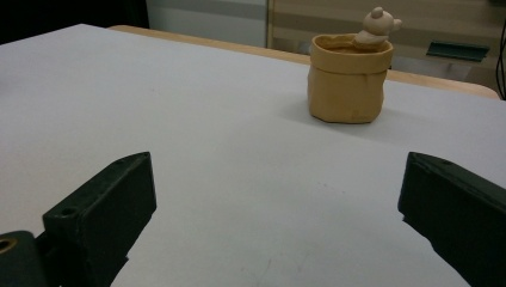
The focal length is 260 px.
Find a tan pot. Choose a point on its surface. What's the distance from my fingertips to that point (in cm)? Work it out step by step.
Where the fingertips would meet: at (272, 163), depth ≈ 11.2 cm
Tan pot: at (346, 75), depth ≈ 23.9 cm
Forward = object depth − fingertip depth = 23.9 − 11.2 = 12.7 cm
Right of the fingertips ≈ 7.9 cm
Down from the fingertips ≈ -7.1 cm
Straight-line distance = √(forward² + right² + down²) = √(12.7² + 7.9² + (-7.1)²) = 16.6 cm
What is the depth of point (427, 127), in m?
0.272
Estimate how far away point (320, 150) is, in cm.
24.3
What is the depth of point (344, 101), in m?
0.255
